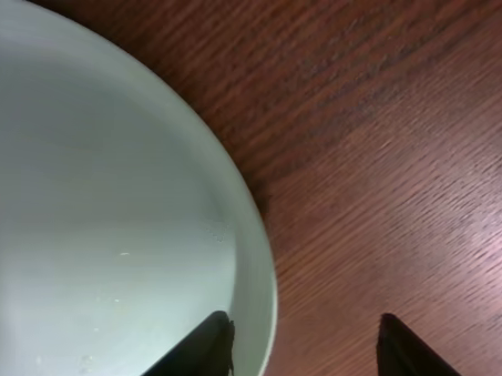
Aligning the claw with the white plate seen at (109, 240) in the tool frame takes 2.8 inches left and 0.1 inches up.
The fingertips would draw even with the white plate seen at (109, 240) after a forward move of 1.6 inches.
